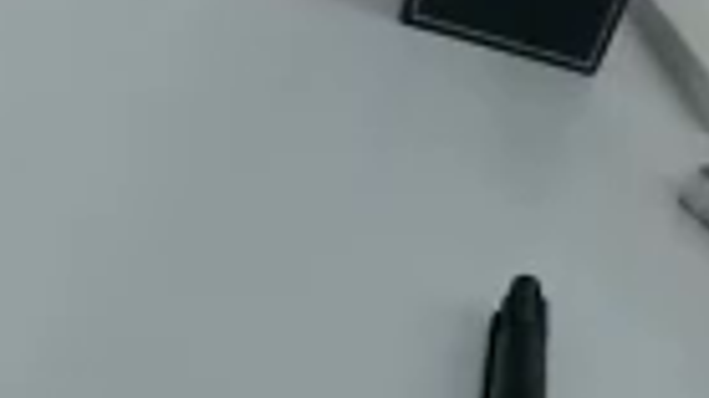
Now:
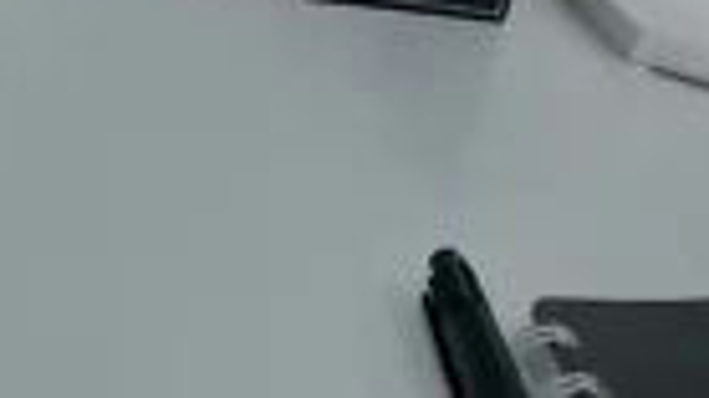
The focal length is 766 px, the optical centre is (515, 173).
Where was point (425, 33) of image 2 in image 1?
[517, 74]
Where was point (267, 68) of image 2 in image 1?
[345, 79]
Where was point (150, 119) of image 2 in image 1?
[217, 104]
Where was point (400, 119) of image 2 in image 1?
[458, 148]
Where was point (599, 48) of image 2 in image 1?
[687, 116]
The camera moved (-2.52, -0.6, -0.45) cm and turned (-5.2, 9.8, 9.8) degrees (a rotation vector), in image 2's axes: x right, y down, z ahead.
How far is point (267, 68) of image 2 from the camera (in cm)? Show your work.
Match in image 1: (345, 79)
Lens distortion: small
With the camera's turn undone = (345, 79) rotated by (5.2, -9.8, -9.8) degrees = (177, 45)
Parallax in x = 177 - 267 = -90 px
Pixels from centre = 177 - 515 = -338 px
Depth = (focal length * move right - pixels from centre * move ahead) / parallax = (766 * (-2.52) - (-338) * (-0.45)) / (-90) = (-1930.32 - 152.1) / (-90) = -2082.42 / (-90) = 23.1 cm
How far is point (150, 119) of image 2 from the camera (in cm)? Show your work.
Match in image 1: (217, 104)
Lens distortion: too large to triangulate
Depth ≈ 20.0 cm
